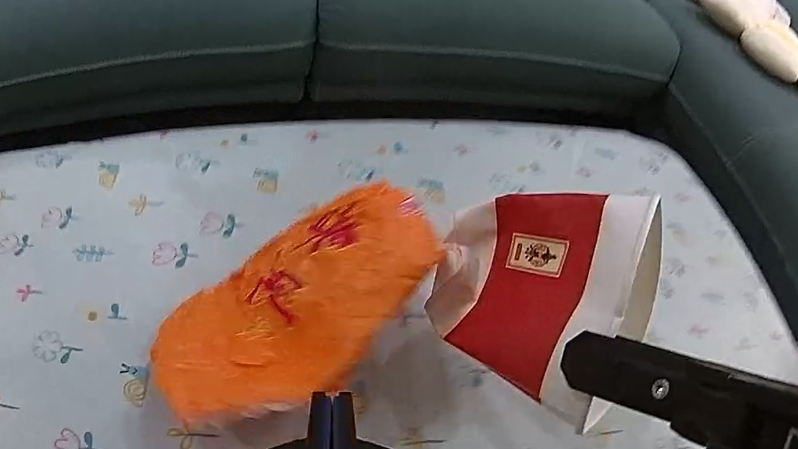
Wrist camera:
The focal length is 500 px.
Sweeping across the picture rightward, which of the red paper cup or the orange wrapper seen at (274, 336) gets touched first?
the orange wrapper
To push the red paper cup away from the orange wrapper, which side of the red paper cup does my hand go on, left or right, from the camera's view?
left
